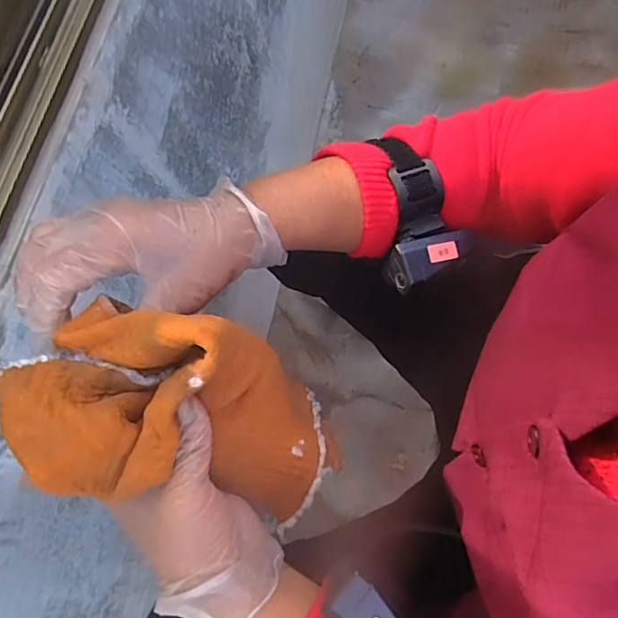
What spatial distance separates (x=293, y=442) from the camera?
1.113 ft

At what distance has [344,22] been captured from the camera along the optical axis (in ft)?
3.598

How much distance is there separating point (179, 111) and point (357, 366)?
53.6cm

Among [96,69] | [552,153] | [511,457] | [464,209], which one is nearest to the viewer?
[511,457]

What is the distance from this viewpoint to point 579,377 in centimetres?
22.5

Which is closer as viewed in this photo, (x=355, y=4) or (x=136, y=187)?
(x=136, y=187)

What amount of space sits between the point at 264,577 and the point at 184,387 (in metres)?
0.124

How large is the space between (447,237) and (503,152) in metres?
0.070

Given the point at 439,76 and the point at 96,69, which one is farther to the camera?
the point at 439,76

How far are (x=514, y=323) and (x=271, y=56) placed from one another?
62.3cm

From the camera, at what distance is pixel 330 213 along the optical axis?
32.5 centimetres

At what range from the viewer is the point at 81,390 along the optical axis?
26.2 cm

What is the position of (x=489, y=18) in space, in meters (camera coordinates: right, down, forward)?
(0.406, -0.652, 1.085)

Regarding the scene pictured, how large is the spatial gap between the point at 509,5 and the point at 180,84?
3.013 ft

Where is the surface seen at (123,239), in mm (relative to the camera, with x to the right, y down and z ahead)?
(-97, -37, 277)

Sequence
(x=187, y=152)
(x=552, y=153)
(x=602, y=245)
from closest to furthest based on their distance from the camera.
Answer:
(x=602, y=245)
(x=552, y=153)
(x=187, y=152)

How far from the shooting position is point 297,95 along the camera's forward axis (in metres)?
0.956

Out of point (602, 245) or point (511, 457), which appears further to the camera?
point (511, 457)

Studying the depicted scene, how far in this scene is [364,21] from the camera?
1112 millimetres

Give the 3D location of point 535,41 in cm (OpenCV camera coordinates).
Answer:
(50.1, -59.3, 105.9)

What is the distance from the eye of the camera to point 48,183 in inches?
15.81

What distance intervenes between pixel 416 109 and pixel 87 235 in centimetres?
93.7

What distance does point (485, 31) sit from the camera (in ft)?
3.545
